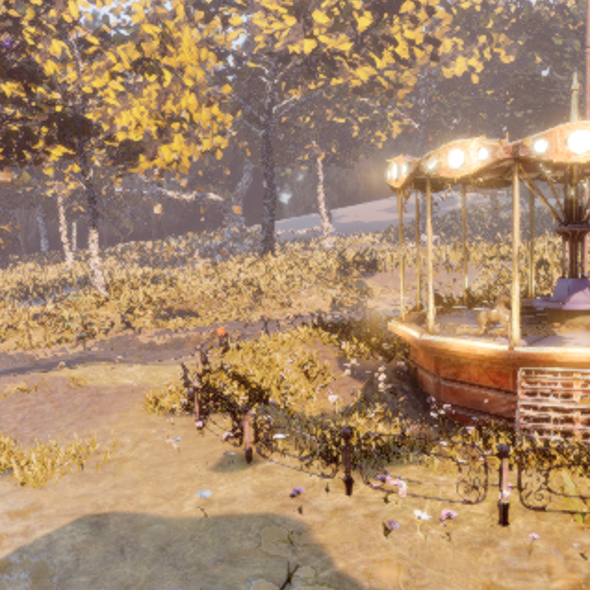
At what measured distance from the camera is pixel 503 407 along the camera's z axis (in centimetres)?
1175

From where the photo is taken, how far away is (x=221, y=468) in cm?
949

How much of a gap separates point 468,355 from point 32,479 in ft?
27.0

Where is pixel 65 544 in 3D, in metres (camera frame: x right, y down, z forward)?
(-2.96, 3.22, 7.25)

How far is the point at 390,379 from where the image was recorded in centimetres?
1450

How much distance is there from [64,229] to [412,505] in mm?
64152

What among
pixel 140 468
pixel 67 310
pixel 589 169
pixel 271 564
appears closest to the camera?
pixel 271 564

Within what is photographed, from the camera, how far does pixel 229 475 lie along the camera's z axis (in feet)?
30.1

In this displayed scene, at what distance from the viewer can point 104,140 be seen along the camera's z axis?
87.0ft

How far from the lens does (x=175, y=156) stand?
27.2 metres

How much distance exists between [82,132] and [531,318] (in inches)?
715

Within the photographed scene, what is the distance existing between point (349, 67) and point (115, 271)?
1118 inches

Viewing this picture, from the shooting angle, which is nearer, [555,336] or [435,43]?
[555,336]

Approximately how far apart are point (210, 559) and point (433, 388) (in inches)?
296

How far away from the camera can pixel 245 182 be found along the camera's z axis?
257 feet

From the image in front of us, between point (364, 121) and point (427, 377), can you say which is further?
point (364, 121)

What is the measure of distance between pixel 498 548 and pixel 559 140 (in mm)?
6698

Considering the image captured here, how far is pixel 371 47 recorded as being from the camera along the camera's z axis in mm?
39705

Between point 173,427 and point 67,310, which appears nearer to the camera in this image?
point 173,427

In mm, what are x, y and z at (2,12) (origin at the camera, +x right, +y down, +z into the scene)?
(-12825, -12307, 25182)

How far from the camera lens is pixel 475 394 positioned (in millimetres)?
12215

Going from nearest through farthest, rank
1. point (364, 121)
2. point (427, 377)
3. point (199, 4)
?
point (427, 377) → point (199, 4) → point (364, 121)

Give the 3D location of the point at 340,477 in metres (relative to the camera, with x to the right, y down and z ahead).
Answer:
(0.59, 2.54, 8.23)
